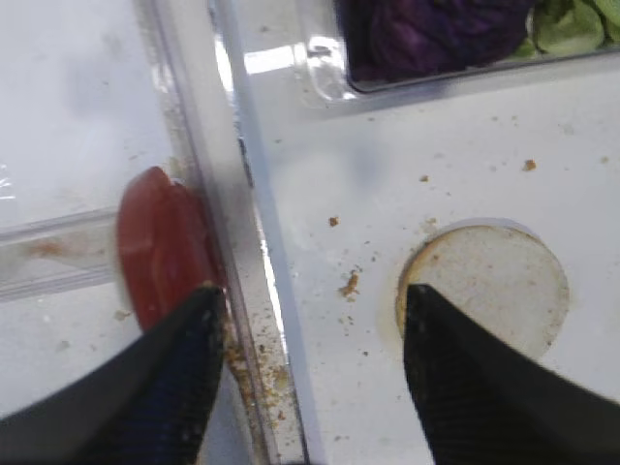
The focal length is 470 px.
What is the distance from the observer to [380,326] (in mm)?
265

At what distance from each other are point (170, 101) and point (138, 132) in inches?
0.87

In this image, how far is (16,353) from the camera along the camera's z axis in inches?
9.83

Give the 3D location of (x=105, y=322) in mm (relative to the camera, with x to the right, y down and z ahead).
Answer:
(-108, 59, 251)

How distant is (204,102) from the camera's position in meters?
0.23

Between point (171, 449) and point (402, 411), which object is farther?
point (402, 411)

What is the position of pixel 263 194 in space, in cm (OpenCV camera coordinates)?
(-2.5, -0.8, 24.5)

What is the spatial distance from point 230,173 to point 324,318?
0.09 m

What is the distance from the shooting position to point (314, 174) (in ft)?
0.81

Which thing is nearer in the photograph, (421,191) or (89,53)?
(89,53)

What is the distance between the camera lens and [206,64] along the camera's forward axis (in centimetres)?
23.1

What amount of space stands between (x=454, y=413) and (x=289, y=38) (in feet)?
0.63

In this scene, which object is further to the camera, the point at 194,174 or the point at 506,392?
the point at 194,174

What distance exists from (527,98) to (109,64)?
21.0 centimetres

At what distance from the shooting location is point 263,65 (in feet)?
0.76

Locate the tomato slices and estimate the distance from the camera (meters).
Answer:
[160, 247], 0.173 meters

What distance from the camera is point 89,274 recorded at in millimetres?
246

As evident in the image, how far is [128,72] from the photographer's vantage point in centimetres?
22.9
